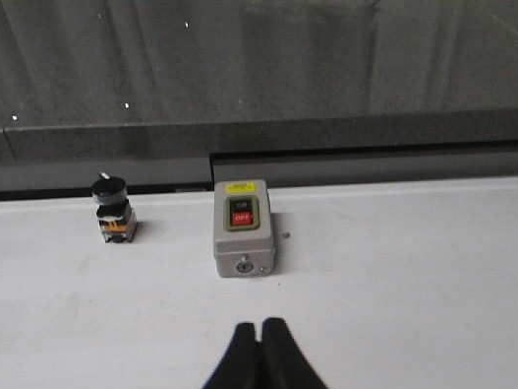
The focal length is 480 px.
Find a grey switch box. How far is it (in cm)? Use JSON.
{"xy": [244, 230], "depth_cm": 45.8}
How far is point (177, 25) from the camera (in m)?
0.81
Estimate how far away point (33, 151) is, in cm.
54.9
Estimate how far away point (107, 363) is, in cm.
40.7
